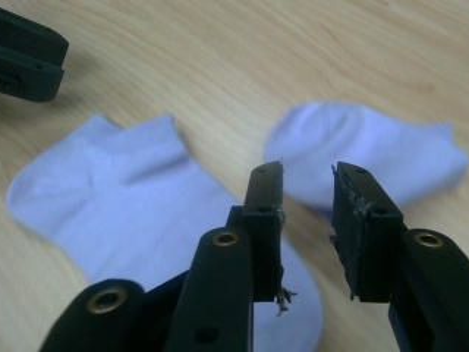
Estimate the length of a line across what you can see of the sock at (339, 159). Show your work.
True span ≈ 11.7 cm
Opposite edges: (264, 159), (468, 159)
Apparent span = 468 - 264 = 204 px
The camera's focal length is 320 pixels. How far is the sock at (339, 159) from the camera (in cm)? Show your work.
Depth = focal length · true span / apparent span = 320 · 11.7 / 204 = 18.4 cm
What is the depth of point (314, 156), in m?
0.18
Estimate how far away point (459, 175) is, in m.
0.18
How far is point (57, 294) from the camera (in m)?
0.15
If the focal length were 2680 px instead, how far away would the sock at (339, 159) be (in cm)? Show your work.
Depth = focal length · true span / apparent span = 2680 · 11.7 / 204 = 153.7 cm
